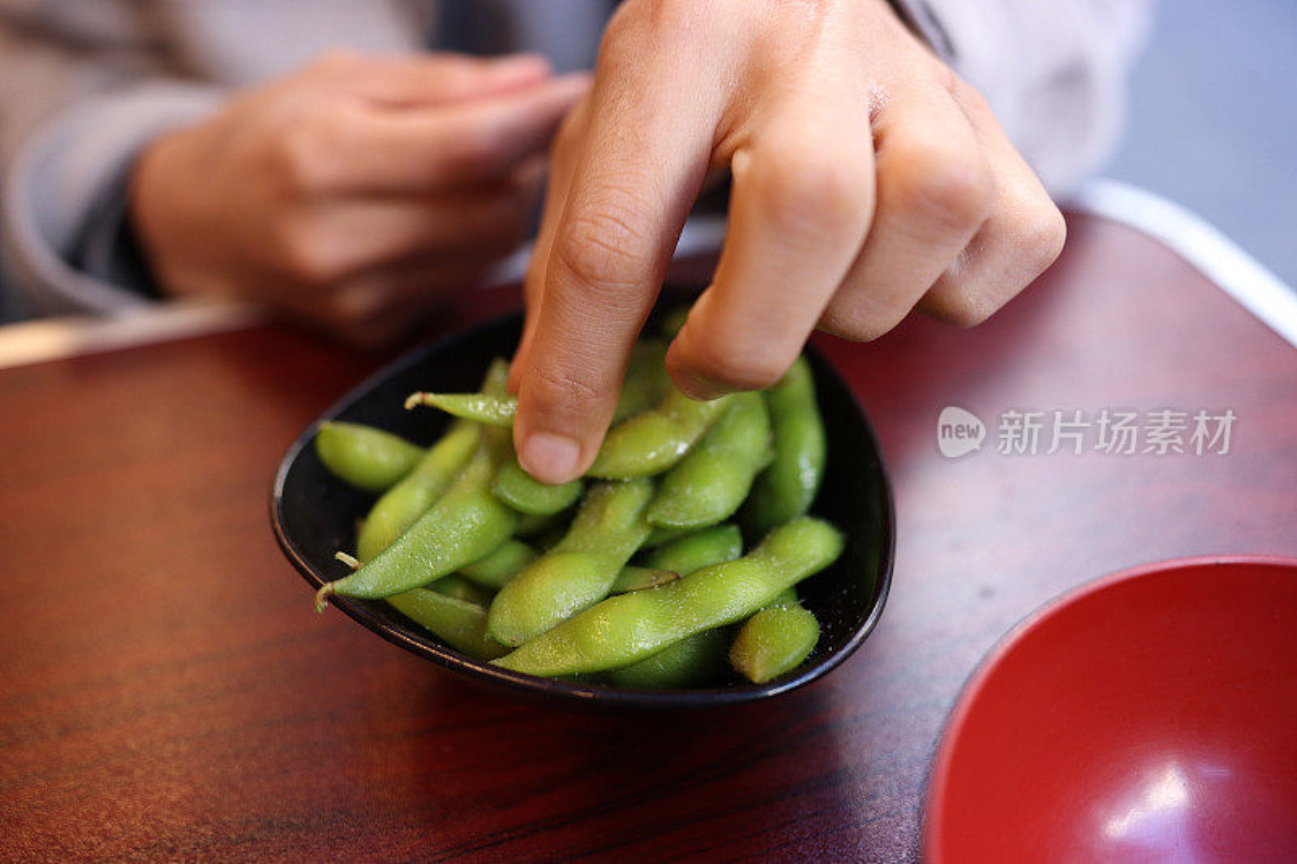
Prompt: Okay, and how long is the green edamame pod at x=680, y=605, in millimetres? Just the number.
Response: 63

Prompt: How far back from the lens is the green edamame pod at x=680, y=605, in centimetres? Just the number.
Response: 20.0

